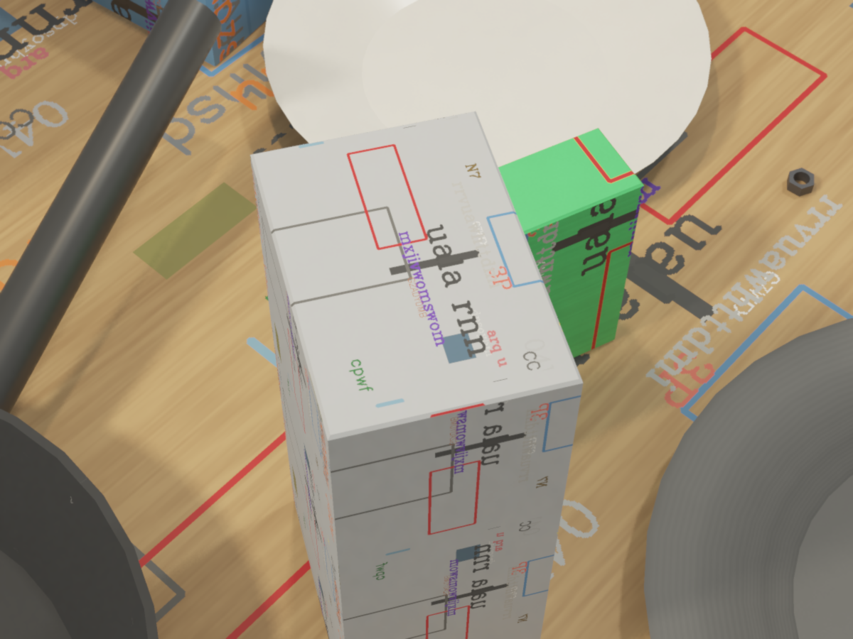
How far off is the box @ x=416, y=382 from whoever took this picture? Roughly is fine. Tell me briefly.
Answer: 340 millimeters from the camera.
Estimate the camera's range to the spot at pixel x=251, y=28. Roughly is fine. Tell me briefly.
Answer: It's about 651 millimeters away.
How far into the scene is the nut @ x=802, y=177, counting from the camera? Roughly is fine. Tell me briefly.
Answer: Approximately 607 millimeters.
